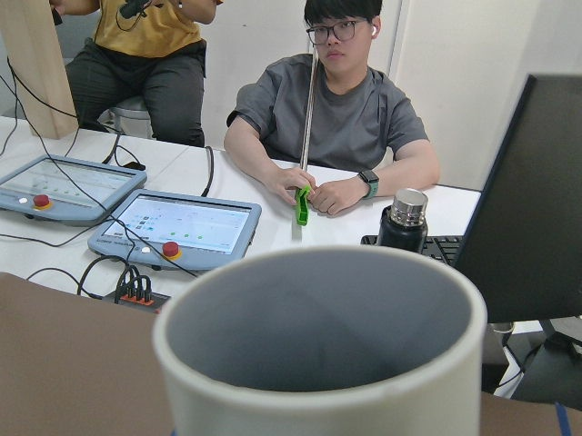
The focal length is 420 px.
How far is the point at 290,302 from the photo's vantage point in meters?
0.146

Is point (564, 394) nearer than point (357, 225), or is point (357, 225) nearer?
point (564, 394)

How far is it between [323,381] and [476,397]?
2.42 inches

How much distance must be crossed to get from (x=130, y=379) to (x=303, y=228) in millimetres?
509

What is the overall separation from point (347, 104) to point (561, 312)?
31.65 inches

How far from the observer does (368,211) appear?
3.252 ft

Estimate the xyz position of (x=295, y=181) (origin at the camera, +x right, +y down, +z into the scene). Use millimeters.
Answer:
(6, -79, 937)

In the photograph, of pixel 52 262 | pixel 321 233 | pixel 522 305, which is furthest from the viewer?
pixel 321 233

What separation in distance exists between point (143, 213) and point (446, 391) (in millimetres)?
865

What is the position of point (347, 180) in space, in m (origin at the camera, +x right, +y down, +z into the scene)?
(0.131, -0.086, 0.992)

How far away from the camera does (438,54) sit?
2.100 metres

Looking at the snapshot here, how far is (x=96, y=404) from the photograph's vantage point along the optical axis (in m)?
0.454

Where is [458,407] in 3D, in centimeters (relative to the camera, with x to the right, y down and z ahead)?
(3.8, 4.4, 9.6)

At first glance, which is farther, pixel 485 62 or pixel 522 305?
pixel 485 62

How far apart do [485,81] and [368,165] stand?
1260 mm

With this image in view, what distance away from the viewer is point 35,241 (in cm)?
83.4

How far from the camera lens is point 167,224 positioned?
0.857m

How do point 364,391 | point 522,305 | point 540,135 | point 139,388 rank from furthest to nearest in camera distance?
point 522,305
point 139,388
point 540,135
point 364,391

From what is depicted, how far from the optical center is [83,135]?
1.256 metres

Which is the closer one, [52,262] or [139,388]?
[139,388]

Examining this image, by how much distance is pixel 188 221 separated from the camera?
0.870 meters

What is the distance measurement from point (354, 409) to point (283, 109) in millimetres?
1155

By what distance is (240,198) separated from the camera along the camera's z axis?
100.4cm
